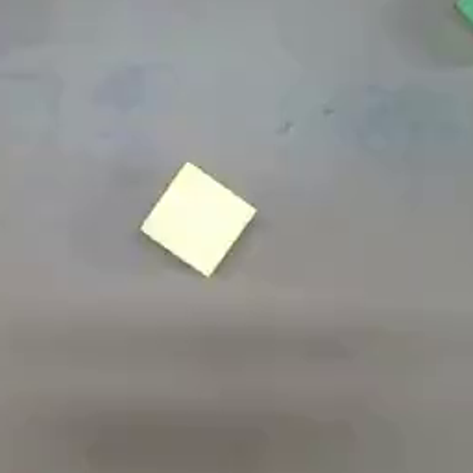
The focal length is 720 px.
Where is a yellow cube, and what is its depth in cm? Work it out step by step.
Location: (198, 217)
Edge pixels: (173, 254), (222, 185)
Apparent size = sqrt((222 - 173)^2 + (254 - 185)^2) = 85 px
Actual size ≈ 6.1 cm
Depth = focal length * actual size / apparent size = 720 * 6.1 / 85 = 51.7 cm
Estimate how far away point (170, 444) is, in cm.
60.5
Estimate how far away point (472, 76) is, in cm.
54.6
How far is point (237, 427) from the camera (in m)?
0.599
